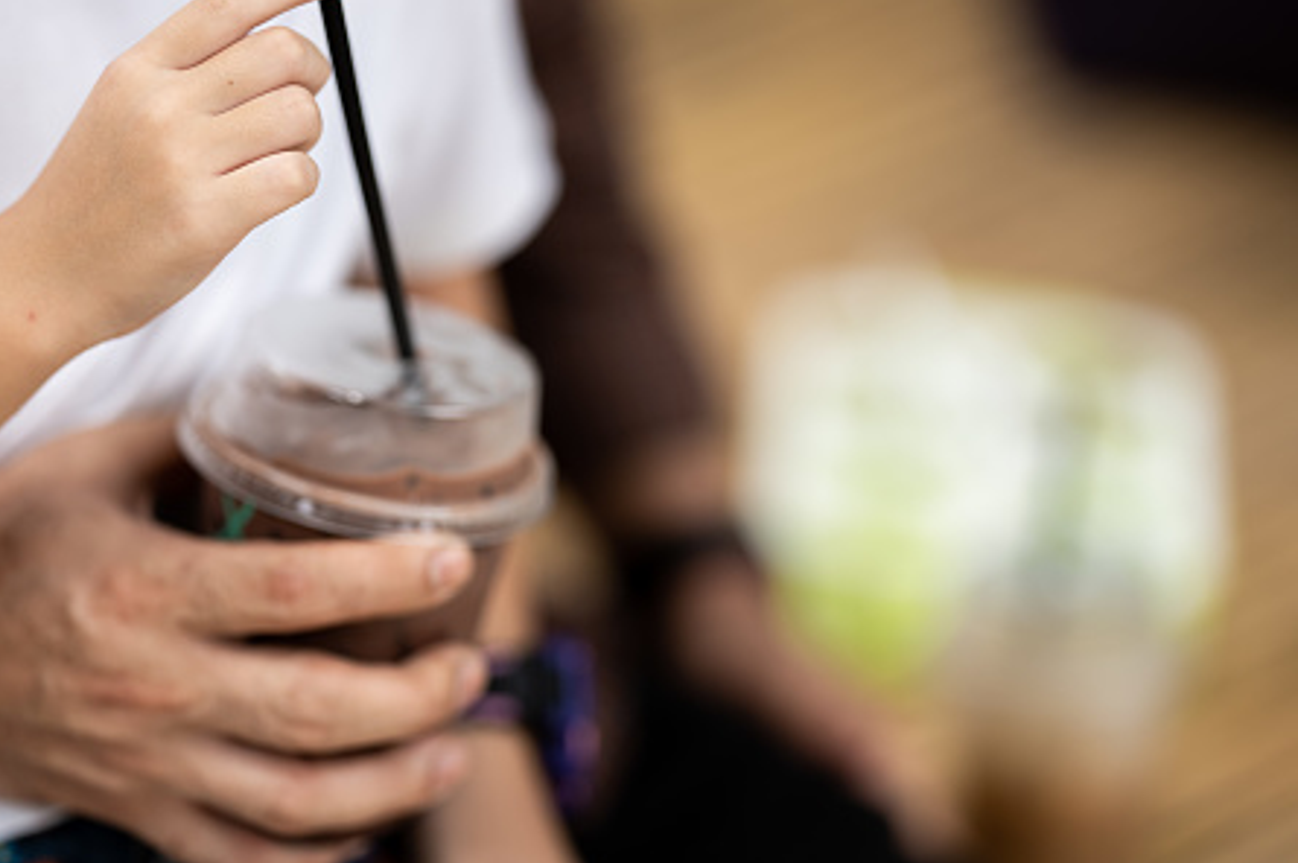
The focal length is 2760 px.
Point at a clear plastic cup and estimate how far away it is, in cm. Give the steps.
Location: (371, 444)
Edges: (196, 389), (546, 502)
Span in pixels = sqrt((546 - 196)^2 + (502 - 389)^2) = 368 px
Physical span: about 9.8 cm
Distance = focal length * physical span / span in pixels = 2760 * 9.8 / 368 = 73.5 cm
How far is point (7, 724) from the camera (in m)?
0.728
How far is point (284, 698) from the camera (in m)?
0.733
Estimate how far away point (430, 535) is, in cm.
73.5
